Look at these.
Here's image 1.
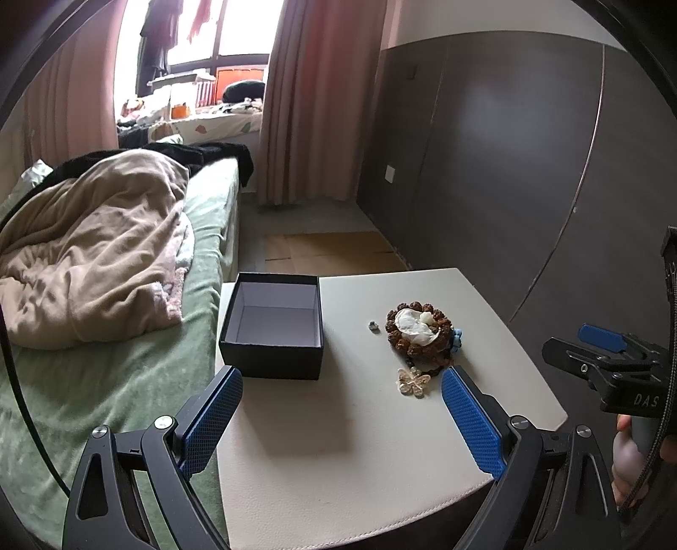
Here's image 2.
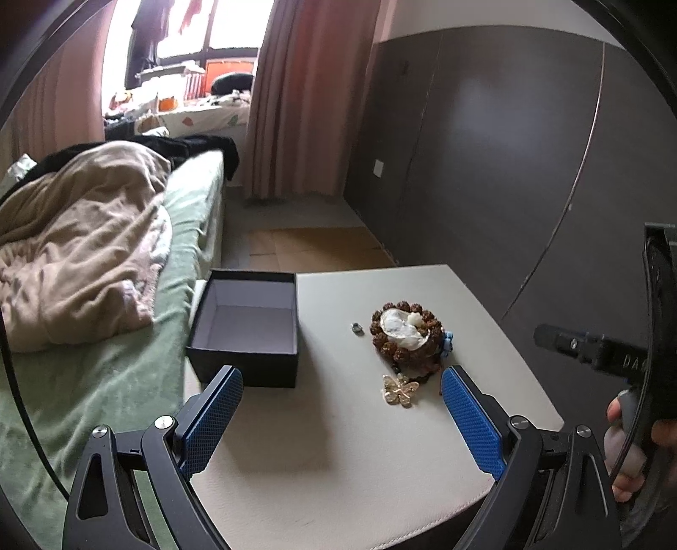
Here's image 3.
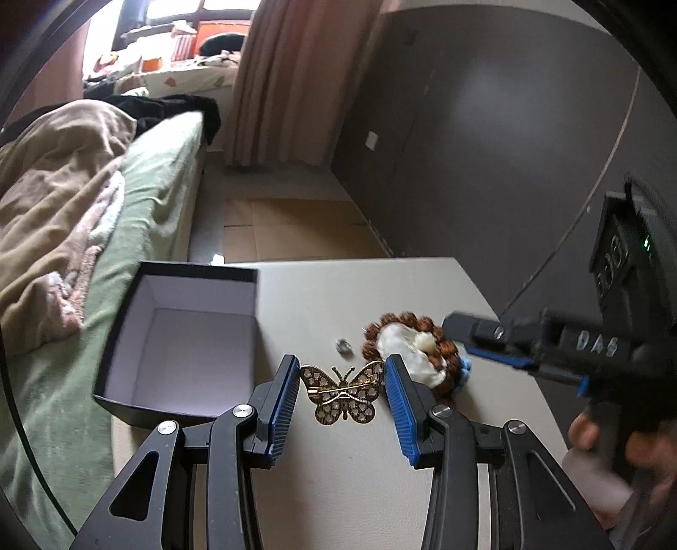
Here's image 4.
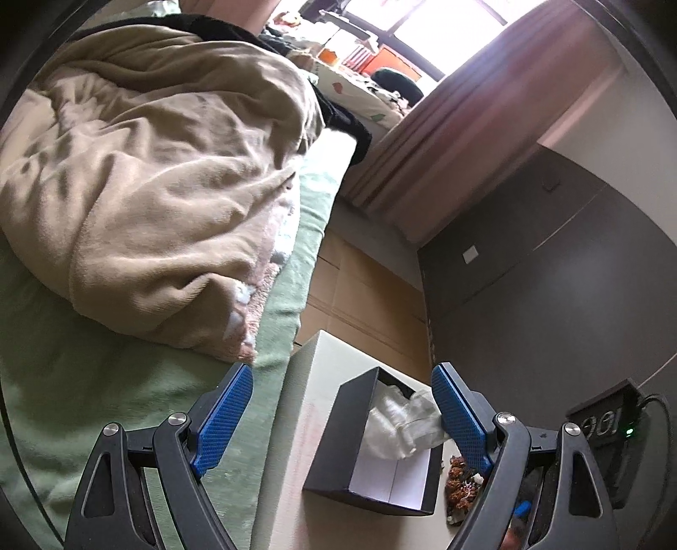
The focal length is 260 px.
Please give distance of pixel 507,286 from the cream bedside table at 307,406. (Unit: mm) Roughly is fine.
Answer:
1055 mm.
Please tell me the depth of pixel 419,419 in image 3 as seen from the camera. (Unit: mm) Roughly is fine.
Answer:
79 mm.
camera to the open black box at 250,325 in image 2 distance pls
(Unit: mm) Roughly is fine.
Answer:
293 mm.
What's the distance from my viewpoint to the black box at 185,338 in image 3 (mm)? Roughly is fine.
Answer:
189 mm.
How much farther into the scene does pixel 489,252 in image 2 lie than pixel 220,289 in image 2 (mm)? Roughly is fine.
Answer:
434 mm.
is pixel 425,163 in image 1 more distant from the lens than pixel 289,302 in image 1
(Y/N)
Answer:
Y.
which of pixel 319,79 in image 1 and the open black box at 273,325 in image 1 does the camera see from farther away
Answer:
Pixel 319,79 in image 1.
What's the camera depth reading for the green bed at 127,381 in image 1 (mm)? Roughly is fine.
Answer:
221 mm.
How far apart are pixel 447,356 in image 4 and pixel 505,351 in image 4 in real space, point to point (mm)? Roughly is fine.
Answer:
302 mm.
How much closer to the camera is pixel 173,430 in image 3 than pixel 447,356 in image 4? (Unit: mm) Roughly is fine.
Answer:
1016 mm.
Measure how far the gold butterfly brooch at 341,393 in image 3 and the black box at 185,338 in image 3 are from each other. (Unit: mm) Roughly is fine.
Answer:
148 mm.
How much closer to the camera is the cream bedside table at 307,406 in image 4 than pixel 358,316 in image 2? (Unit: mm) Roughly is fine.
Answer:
120 mm.
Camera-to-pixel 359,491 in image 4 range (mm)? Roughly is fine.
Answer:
192 mm.
